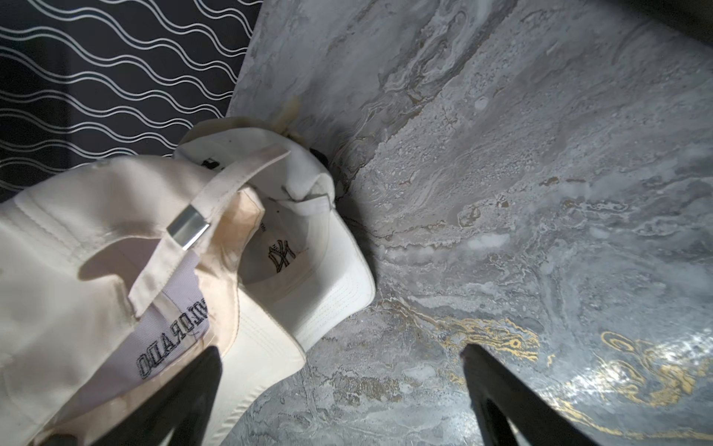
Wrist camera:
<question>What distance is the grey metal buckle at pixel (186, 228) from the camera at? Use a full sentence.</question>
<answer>The distance from the camera to the grey metal buckle at pixel (186, 228) is 15.5 cm.</answer>
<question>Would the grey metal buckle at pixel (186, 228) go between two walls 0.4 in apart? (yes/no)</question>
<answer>no</answer>
